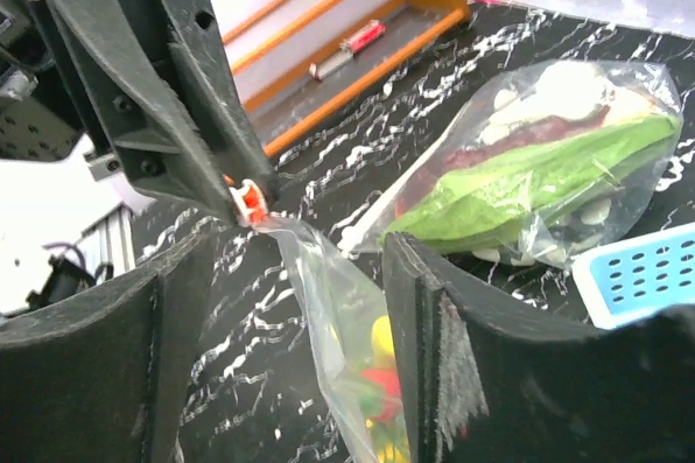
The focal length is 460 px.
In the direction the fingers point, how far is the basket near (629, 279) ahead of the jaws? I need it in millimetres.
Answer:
69
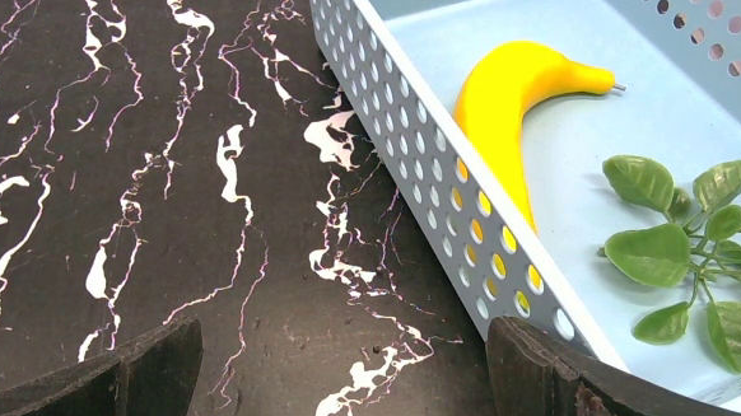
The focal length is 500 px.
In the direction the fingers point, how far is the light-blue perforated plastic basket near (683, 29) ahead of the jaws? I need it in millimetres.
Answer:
201
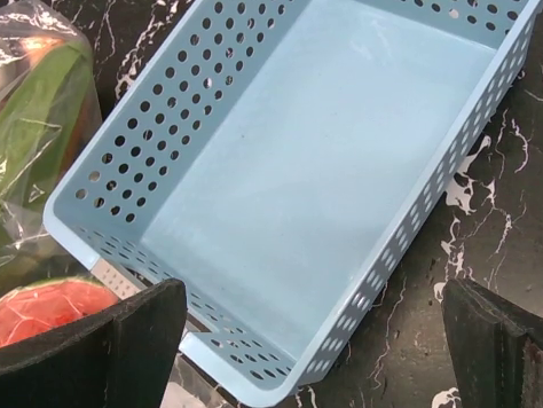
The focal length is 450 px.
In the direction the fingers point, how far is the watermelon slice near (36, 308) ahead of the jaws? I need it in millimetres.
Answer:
91
